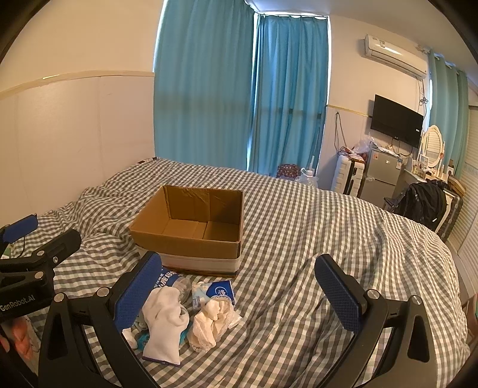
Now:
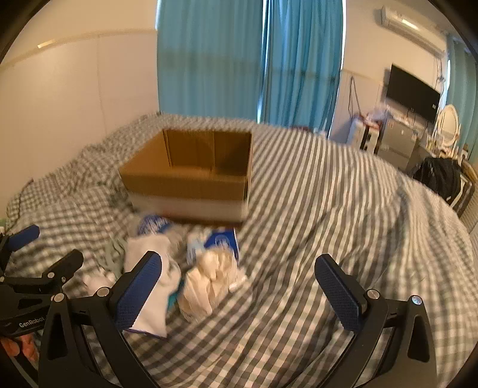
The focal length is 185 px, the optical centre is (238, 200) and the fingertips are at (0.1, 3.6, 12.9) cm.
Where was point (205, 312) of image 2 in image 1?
[211, 344]
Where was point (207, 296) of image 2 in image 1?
[211, 333]
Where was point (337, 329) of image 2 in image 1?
[316, 353]
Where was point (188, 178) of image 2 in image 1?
[191, 240]
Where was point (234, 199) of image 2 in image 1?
[229, 257]
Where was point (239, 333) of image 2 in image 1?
[238, 359]
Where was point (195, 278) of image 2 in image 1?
[201, 319]
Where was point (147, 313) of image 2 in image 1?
[163, 346]
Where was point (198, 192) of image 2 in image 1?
[199, 251]
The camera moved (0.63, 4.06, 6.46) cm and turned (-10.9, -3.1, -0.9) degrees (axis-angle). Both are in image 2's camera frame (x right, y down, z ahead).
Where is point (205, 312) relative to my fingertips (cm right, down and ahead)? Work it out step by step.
In image 1: (211, 344)
Lens distortion: too large to triangulate
Estimated depth: about 18.1 cm
Right of the camera: about -3.8 cm
Down from the camera: about 12.8 cm
Offset = (right, down, depth) - fingertips = (-3.8, 12.8, 18.1) - (0.1, 3.6, 12.9) = (-3.9, 9.2, 5.2) cm
Would the fingertips close on that exact spot? no
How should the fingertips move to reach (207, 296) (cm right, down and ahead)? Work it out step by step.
In image 1: (211, 333)
Lens distortion: too large to triangulate
Estimated depth: about 19.2 cm
Right of the camera: about -3.7 cm
Down from the camera: about 11.3 cm
Offset = (right, down, depth) - fingertips = (-3.7, 11.3, 19.2) - (0.1, 3.6, 12.9) = (-3.8, 7.7, 6.3) cm
Would the fingertips close on that exact spot? no
